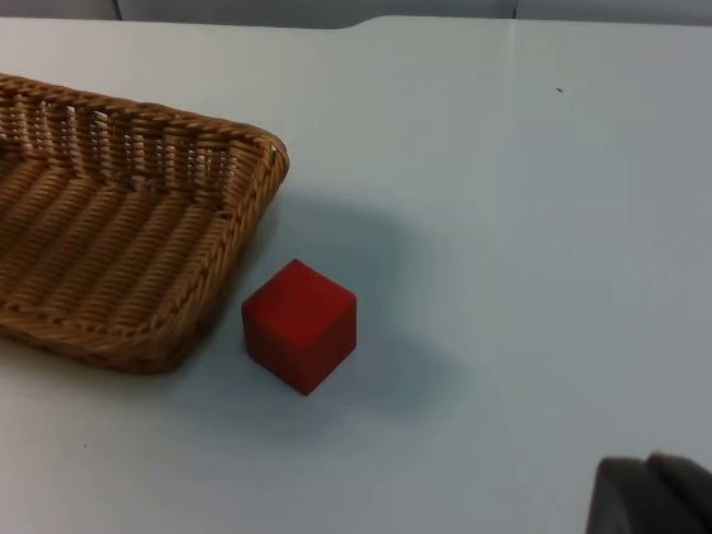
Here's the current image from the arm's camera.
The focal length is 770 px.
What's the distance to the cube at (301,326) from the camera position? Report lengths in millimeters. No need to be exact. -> Around 430mm.
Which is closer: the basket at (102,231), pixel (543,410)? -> Pixel (543,410).
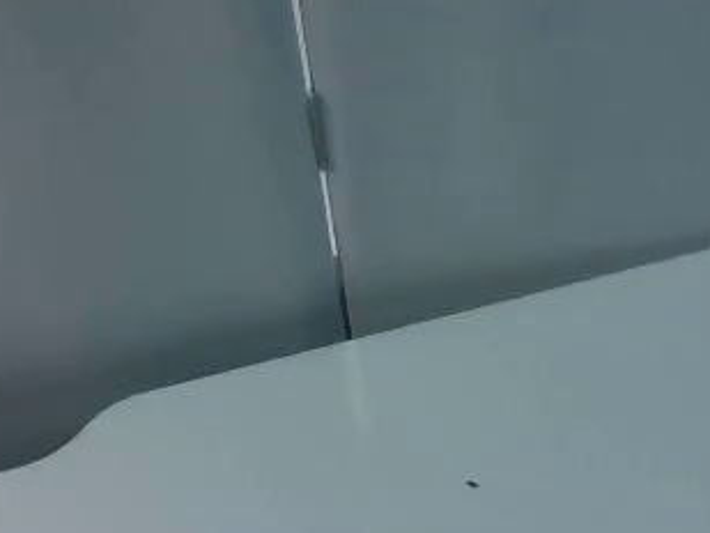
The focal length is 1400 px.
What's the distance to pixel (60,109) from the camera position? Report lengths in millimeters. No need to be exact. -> Around 637mm.
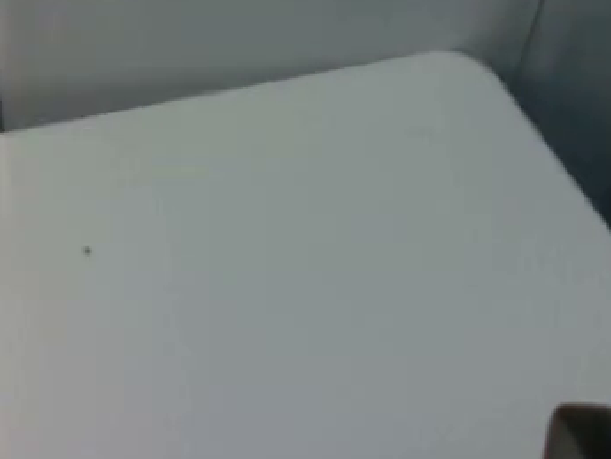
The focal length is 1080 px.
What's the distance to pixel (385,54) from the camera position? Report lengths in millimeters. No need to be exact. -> Around 807mm.
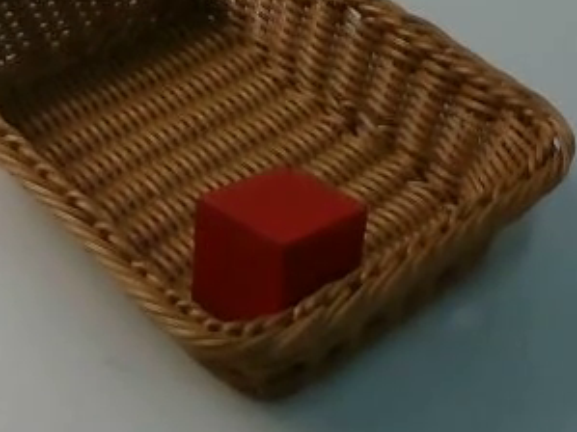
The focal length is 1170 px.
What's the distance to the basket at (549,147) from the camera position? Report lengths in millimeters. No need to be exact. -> Around 492mm.
